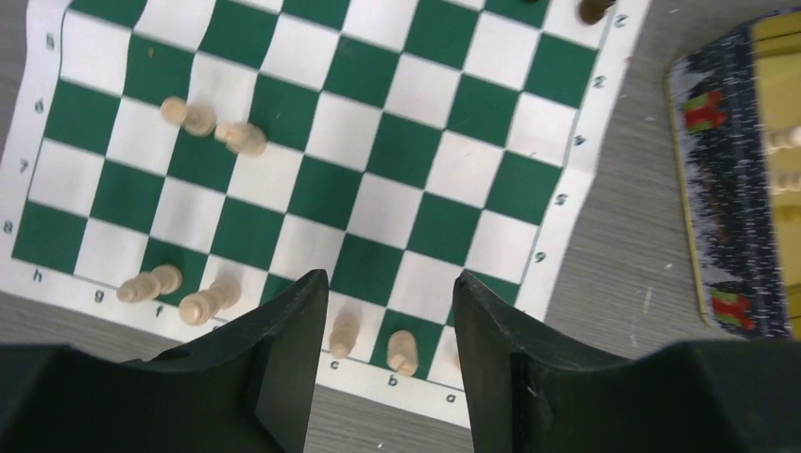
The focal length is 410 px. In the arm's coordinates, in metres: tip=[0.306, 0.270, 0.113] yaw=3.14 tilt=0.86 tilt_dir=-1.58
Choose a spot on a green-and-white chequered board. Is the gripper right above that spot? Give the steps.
Green-and-white chequered board: pixel (429, 104)
Where the gripper would land: (388, 259)
Offset right in the image ≈ 0.024 m
Offset up in the image ≈ 0.091 m
Image right, in the arm's axes = (cos(yaw), sin(yaw)) = (cos(3.14), sin(3.14)) = (-1.000, 0.002)
Image up, in the arm's axes = (-sin(yaw), cos(yaw)) = (-0.002, -1.000)
Move = offset right × image right + offset up × image up = 0.024 × (-1.000, 0.002) + 0.091 × (-0.002, -1.000) = (-0.024, -0.091) m
New position = tip + move = (0.306, 0.270) + (-0.024, -0.091) = (0.282, 0.179) m
Distance to move = √((-0.024)² + (-0.091)²) = 0.094 m
Lined up (within 0.02 m)? 0.094 ≥ 0.02, so no
